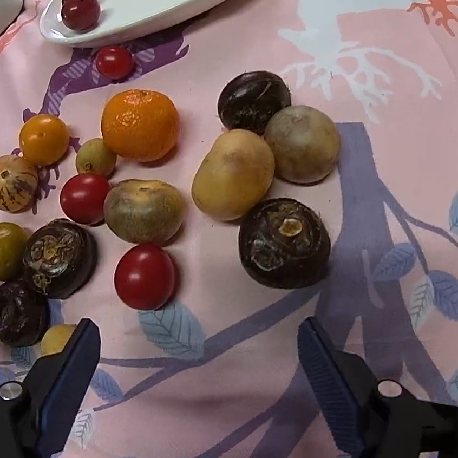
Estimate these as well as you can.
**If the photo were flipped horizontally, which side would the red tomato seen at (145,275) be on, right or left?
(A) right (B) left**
(A)

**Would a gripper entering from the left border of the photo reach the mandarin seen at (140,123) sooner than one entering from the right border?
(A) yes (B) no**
(A)

